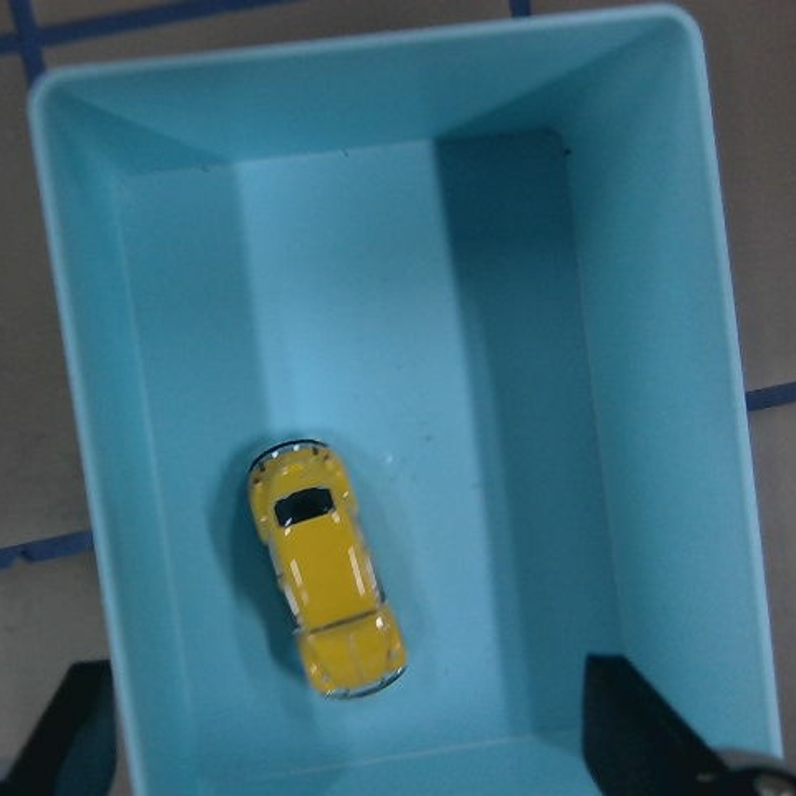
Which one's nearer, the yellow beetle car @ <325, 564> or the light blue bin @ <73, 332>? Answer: the light blue bin
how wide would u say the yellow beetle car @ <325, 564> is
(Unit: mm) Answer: 42 millimeters
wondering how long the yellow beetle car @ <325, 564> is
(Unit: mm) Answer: 119 millimeters
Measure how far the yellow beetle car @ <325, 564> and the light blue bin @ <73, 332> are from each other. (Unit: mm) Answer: 148 millimeters
